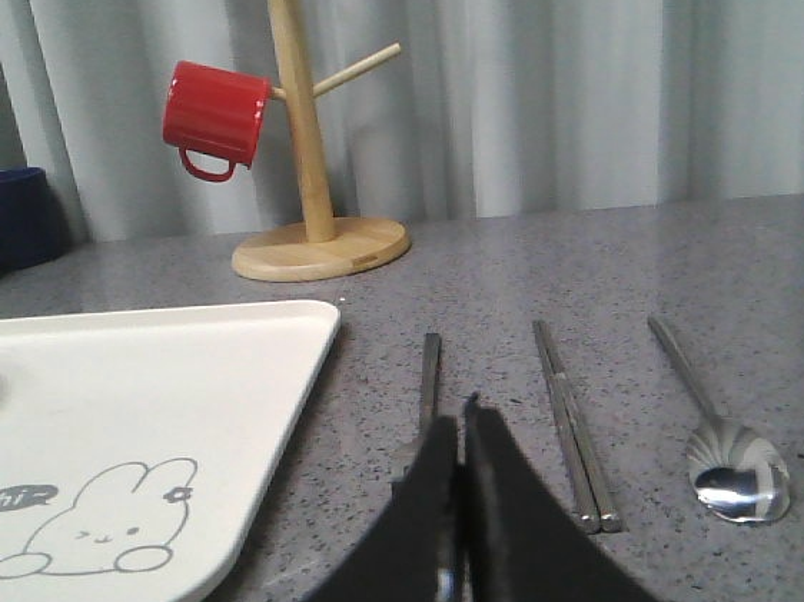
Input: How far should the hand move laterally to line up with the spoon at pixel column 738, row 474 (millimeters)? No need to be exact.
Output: Taken left-right from the claw, the spoon at pixel column 738, row 474 is located 106 millimetres right.
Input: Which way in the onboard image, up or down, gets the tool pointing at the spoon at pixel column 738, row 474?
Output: Per the wrist feed, pointing the jaws at the spoon at pixel column 738, row 474 needs a move down.
